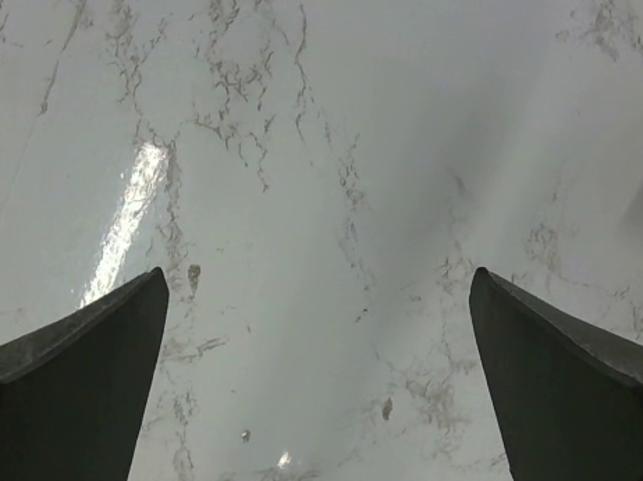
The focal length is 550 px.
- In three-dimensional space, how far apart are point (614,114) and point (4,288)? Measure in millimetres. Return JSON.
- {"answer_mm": 343}
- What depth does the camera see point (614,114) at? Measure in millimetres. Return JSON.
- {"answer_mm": 275}
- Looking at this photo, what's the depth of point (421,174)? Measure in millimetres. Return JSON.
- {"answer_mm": 284}
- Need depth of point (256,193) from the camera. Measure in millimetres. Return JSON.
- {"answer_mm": 290}
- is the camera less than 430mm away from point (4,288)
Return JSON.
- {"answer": true}
